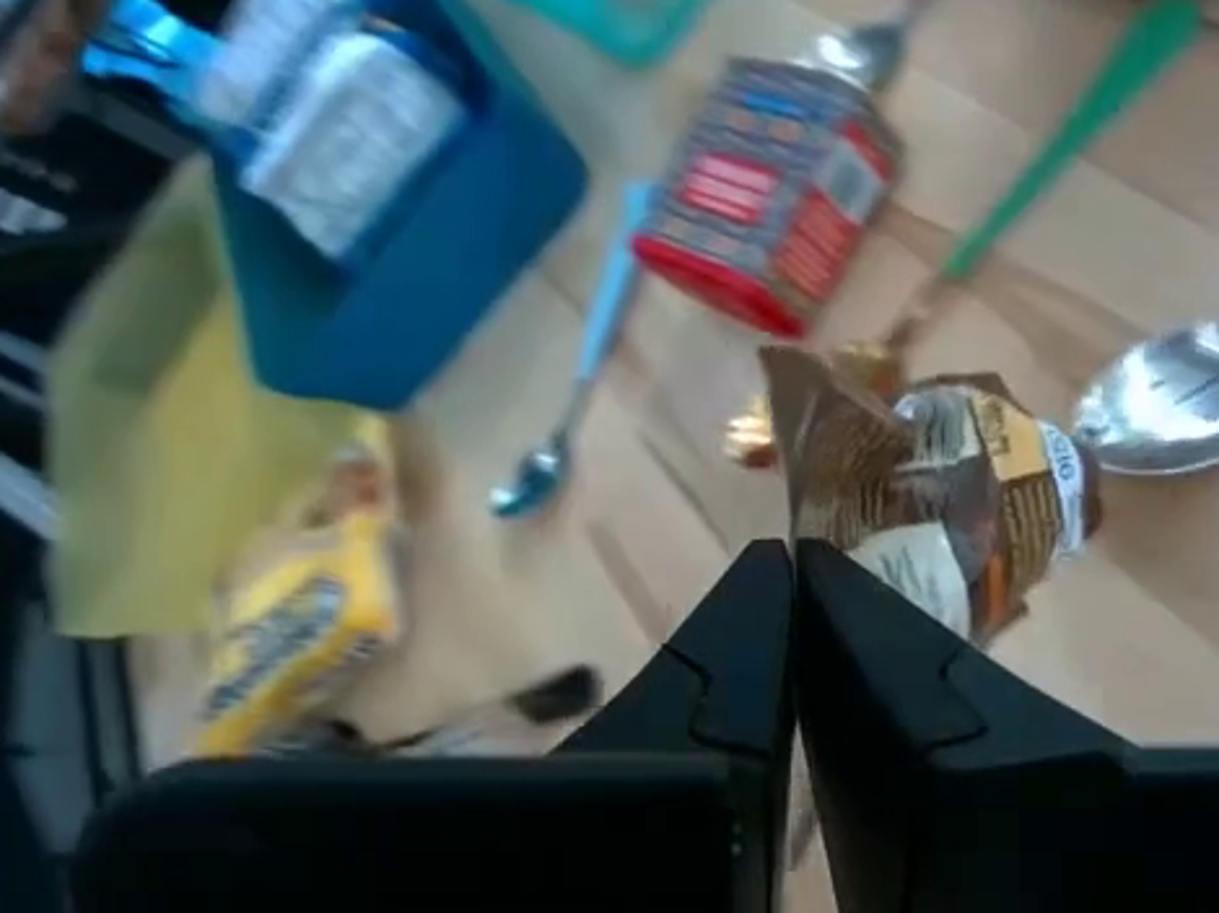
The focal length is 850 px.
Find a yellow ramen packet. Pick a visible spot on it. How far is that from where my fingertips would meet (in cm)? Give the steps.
Where the fingertips would meet: at (808, 583), depth: about 10.9 cm
Yellow ramen packet: at (309, 597), depth: about 36.0 cm
Forward = object depth - fingertip depth = 36.0 - 10.9 = 25.1 cm
Right of the fingertips: about -18.9 cm
Down from the fingertips: about 4.9 cm
Total distance = sqrt(forward^2 + right^2 + down^2) = sqrt(25.1^2 + (-18.9)^2 + 4.9^2) = 31.8 cm
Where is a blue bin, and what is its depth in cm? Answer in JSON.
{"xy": [351, 338], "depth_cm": 38.8}
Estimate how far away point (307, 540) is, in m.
0.38
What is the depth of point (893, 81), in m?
0.32
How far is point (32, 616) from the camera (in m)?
0.72
